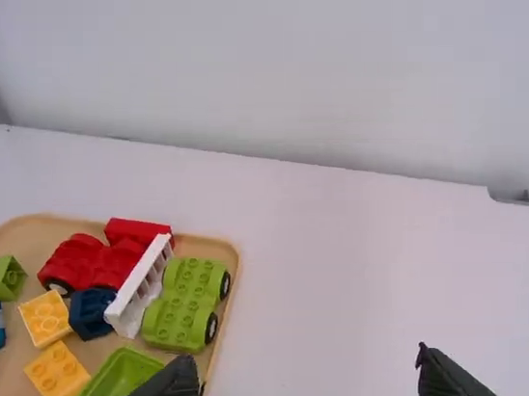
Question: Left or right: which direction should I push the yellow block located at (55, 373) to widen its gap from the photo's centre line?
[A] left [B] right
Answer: [A] left

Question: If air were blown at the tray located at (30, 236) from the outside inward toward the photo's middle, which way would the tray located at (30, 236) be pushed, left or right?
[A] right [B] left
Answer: [A] right

